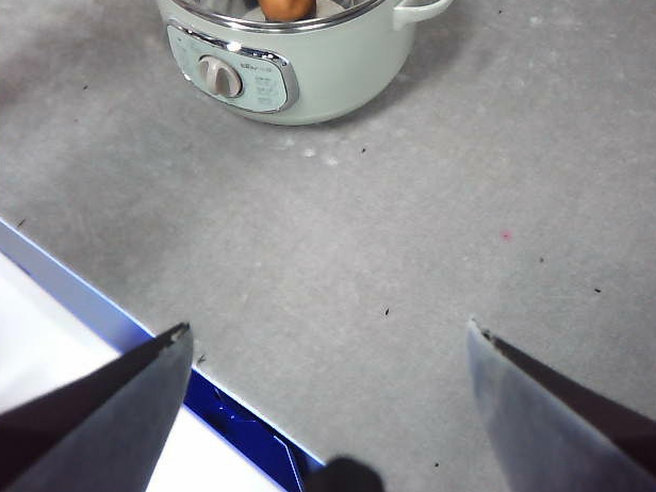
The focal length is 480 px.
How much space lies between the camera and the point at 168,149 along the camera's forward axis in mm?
480

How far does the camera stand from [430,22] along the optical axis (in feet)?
1.748

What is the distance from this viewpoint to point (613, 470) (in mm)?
76

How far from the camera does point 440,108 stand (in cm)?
49.2

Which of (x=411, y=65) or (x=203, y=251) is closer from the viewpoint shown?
(x=203, y=251)

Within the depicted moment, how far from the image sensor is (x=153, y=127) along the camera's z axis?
1.608ft

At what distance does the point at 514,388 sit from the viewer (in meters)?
0.105

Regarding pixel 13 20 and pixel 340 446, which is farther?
pixel 13 20

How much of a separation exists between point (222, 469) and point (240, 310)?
125 mm

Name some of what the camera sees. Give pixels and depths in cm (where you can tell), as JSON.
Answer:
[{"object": "orange-brown potato", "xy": [288, 0]}, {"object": "pot", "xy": [309, 84], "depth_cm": 41.2}]

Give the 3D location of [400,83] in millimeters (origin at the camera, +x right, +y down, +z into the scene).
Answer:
(77, -171, 504)

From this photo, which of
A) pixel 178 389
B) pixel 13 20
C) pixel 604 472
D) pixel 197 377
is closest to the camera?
pixel 604 472

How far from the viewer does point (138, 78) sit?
51.2 cm

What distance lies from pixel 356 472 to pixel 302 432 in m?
0.051

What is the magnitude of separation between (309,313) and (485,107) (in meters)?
0.279

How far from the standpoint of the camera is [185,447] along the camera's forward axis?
383mm

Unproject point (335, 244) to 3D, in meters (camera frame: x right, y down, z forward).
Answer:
(0.007, -0.001, 0.441)

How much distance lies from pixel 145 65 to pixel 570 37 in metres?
0.461
